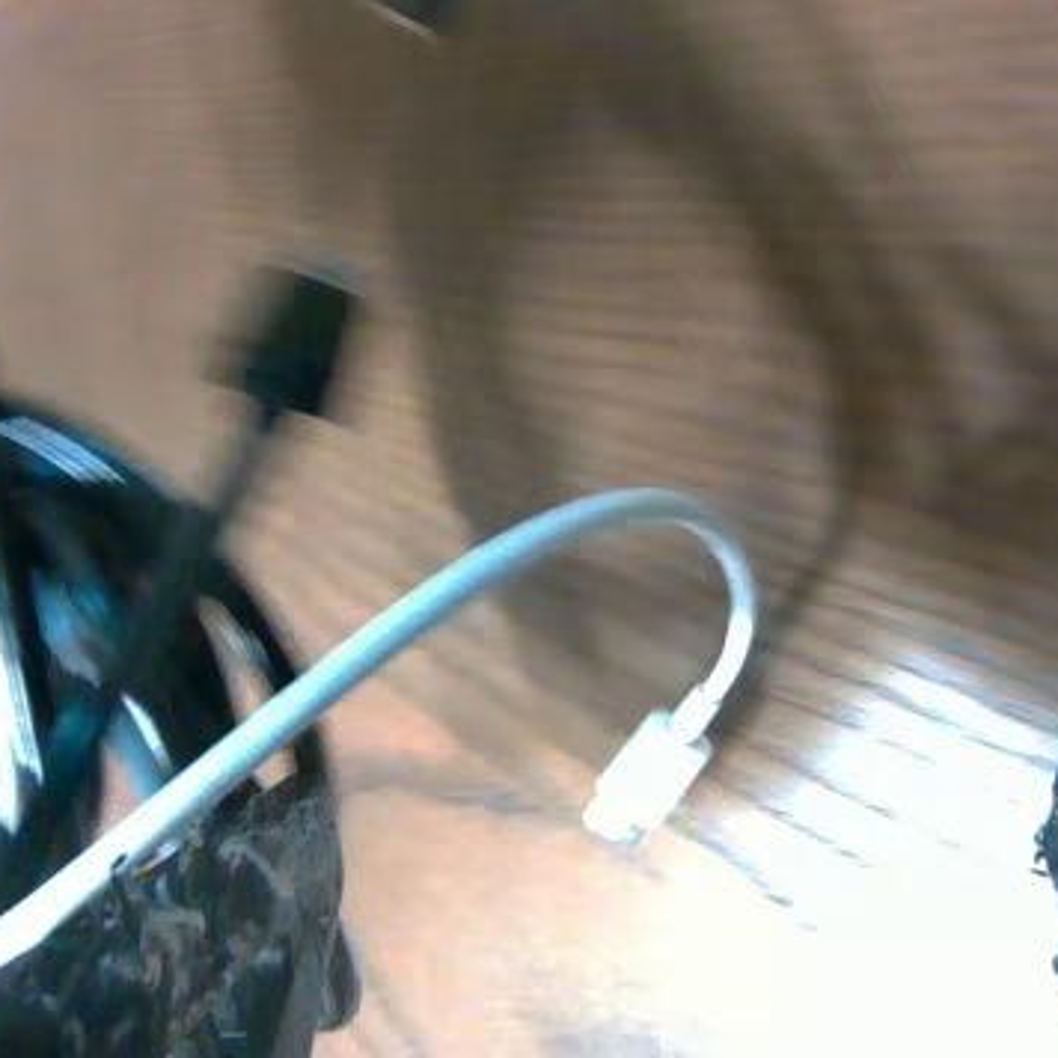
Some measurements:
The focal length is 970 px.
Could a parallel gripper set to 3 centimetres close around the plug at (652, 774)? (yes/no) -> yes
